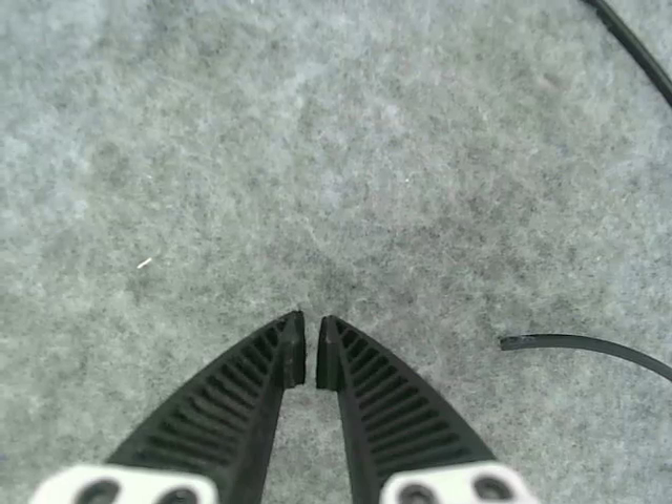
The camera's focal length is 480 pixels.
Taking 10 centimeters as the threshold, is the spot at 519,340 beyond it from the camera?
yes
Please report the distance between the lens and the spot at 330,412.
14.4 centimeters
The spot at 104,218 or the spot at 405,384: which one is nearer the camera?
the spot at 405,384
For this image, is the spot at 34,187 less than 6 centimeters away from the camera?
no
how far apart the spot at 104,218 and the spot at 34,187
1.9 centimeters
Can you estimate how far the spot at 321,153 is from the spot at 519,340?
8.7 centimeters
